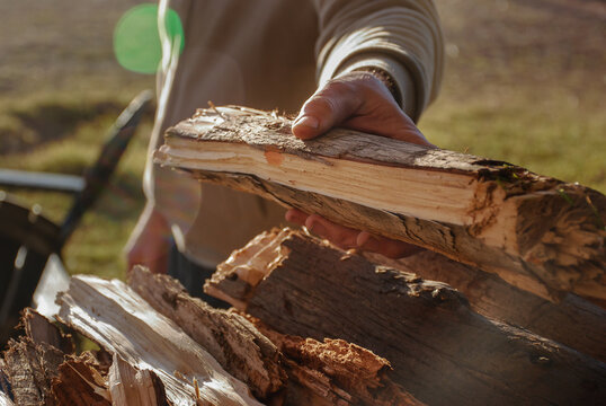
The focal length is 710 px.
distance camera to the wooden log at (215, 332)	25.3 inches
